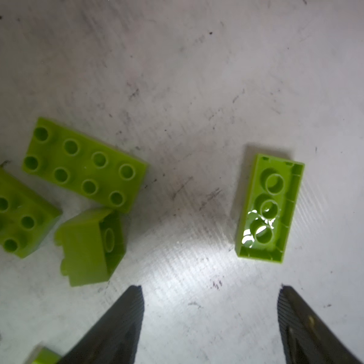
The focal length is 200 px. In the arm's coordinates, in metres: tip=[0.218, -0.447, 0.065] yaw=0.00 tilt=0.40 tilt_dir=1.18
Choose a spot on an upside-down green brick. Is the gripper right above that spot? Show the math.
Upside-down green brick: pixel (268, 210)
Going straight down, the gripper lands at: (200, 252)
Error right in the picture ~ 0.044 m
Error up in the picture ~ 0.029 m
Picture right, in the arm's axes = (cos(yaw), sin(yaw)) = (cos(0.00), sin(0.00)) = (1.000, 0.000)
Picture up, in the arm's axes = (-sin(yaw), cos(yaw)) = (0.000, 1.000)
Move = error right * picture right + error up * picture up = 0.044 * (1.000, 0.000) + 0.029 * (0.000, 1.000) = (0.044, 0.029) m
Goal = tip + move = (0.218, -0.447) + (0.044, 0.029) = (0.262, -0.418) m
Distance to move = sqrt(0.044**2 + 0.029**2) = 0.053 m
Lined up (within 0.02 m)? 0.053 >= 0.02, so no
